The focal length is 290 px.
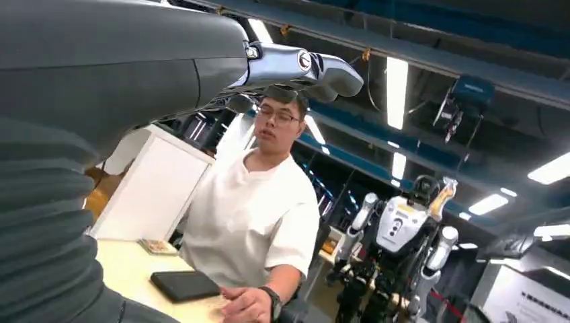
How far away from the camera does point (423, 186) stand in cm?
195.7

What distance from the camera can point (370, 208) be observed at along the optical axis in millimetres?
2028

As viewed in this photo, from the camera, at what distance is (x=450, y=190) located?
69.64 inches

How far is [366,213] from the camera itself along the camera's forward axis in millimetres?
2019

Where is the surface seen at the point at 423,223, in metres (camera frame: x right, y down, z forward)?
(0.820, 0.368, 1.759)

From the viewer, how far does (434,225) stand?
1772 millimetres

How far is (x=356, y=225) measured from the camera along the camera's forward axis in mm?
2021

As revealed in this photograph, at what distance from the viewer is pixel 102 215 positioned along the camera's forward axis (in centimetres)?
55.5

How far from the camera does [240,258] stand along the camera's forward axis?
2.733 feet

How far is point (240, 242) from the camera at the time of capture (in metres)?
0.832
